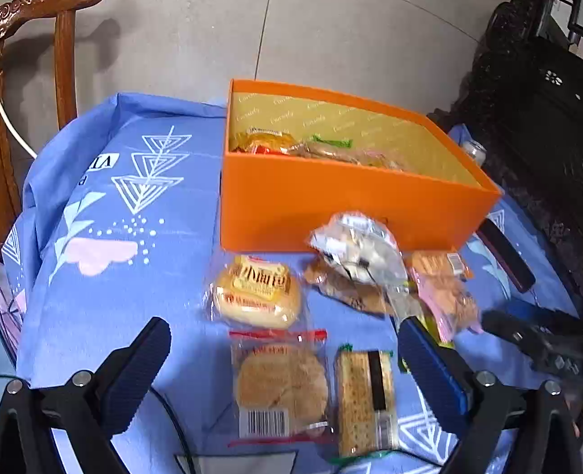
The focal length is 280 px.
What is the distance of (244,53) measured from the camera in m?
0.440

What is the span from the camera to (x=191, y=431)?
160mm

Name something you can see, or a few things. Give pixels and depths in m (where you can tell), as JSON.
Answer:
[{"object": "blue patterned cloth", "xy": [108, 261], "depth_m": 0.241}, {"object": "clear red-edged wrapper", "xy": [282, 386]}]

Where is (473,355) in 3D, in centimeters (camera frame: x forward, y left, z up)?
(24.7, -21.1, -13.4)

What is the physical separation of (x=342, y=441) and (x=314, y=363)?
7.1 centimetres

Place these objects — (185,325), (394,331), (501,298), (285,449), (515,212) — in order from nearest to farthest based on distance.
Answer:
(285,449) → (185,325) → (394,331) → (501,298) → (515,212)

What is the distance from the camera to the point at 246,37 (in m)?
0.416

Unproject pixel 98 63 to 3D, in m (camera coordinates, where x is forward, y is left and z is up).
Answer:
(0.363, 0.372, 0.343)

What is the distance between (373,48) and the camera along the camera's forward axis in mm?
464

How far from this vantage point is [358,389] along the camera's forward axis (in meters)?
0.193

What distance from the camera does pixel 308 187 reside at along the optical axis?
0.762 ft

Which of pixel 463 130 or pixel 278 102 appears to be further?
pixel 463 130

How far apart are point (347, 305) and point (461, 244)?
0.702 feet

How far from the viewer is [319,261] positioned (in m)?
0.267

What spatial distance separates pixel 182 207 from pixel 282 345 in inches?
8.06

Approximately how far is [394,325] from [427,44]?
0.596 metres

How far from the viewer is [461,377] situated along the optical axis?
0.064 m

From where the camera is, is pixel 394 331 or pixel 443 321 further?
pixel 394 331
